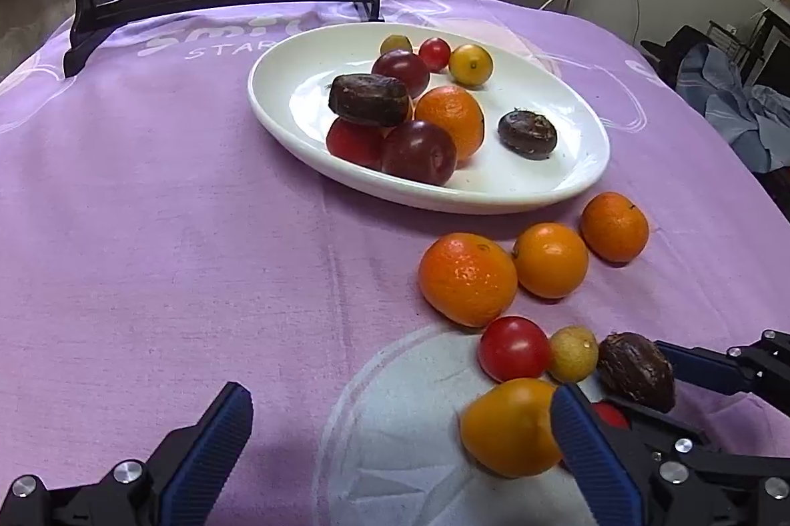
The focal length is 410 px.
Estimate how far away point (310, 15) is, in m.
0.387
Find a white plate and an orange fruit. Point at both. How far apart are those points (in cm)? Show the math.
White plate: pixel (289, 79), depth: about 27.0 cm
Orange fruit: pixel (467, 277), depth: about 16.3 cm
Offset across the image: about 18.2 cm
Depth offset = 27.0 - 16.3 = 10.7 cm
Distance = sqrt(offset across the image^2 + depth offset^2) = sqrt(18.2^2 + 10.7^2) = 21.1 cm
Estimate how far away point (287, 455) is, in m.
0.139
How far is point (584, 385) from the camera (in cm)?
17.3
